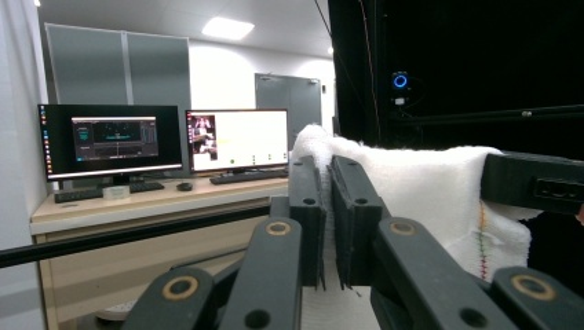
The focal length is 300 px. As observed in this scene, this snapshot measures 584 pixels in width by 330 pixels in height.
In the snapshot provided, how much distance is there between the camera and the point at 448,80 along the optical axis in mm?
1271

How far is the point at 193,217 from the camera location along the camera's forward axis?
1032 mm

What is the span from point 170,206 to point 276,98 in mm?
4224

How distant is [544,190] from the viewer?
0.431 ft

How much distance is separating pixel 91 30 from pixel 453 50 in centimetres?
179.5

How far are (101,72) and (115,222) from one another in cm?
95.8

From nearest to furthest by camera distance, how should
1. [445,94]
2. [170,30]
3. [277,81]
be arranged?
[445,94]
[170,30]
[277,81]

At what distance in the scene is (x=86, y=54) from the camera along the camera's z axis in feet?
5.24

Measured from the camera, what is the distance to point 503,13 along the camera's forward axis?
105.8cm

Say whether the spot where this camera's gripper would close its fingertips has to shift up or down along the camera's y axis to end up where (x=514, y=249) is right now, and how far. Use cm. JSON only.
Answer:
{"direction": "down", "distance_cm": 3.4}

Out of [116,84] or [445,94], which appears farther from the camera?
[116,84]

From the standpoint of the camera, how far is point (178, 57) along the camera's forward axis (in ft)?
5.86

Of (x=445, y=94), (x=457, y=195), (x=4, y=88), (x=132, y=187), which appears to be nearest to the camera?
(x=457, y=195)

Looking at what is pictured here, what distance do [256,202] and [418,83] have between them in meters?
0.96

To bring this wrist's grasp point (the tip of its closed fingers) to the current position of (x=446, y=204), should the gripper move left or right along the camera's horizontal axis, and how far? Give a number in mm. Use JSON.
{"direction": "right", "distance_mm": 70}

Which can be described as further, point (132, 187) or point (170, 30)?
point (170, 30)

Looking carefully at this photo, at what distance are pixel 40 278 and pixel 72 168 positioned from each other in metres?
0.55

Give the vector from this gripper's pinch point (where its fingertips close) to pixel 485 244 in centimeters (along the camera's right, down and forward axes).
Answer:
(8.9, 3.3, 3.7)

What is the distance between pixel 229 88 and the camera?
4.84m

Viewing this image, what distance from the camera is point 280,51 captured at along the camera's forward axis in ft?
17.44

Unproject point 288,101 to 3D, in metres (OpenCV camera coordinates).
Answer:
(-0.071, -1.156, 5.390)

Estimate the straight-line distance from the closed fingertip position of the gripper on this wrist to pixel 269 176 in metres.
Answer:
1.57

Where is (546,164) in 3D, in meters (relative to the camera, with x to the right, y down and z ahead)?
(0.111, 0.000, 0.130)

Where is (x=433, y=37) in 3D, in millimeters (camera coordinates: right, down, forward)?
(612, -555, 1292)

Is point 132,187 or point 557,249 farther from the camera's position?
point 132,187

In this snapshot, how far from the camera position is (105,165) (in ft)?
4.89

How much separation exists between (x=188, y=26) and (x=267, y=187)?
3.67 metres
